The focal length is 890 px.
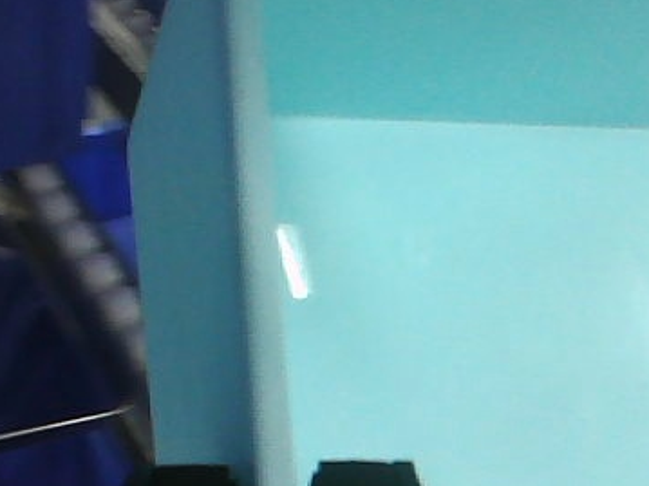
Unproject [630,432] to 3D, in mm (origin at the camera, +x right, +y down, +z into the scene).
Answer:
(78, 49, 237)

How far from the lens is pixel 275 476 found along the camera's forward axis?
0.357 ft

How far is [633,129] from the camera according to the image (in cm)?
27.2

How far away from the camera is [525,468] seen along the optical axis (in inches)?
9.02

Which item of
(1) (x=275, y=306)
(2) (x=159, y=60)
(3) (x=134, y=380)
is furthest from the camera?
(3) (x=134, y=380)

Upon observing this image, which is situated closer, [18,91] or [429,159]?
[429,159]

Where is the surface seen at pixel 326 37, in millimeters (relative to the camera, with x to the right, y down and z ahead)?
(0, -55, 239)

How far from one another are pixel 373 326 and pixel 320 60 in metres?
0.073

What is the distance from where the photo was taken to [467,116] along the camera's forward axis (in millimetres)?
261

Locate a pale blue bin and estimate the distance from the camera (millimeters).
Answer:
(514,380), 236 millimeters

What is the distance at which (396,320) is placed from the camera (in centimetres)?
23.7

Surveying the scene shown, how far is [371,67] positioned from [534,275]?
0.071 metres

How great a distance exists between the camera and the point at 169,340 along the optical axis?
195mm

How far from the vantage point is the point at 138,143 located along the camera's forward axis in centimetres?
23.8

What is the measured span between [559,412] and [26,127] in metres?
0.482

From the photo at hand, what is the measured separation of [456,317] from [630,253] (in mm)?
53

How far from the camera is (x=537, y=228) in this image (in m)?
0.250

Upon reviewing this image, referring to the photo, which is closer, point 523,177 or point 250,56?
point 250,56
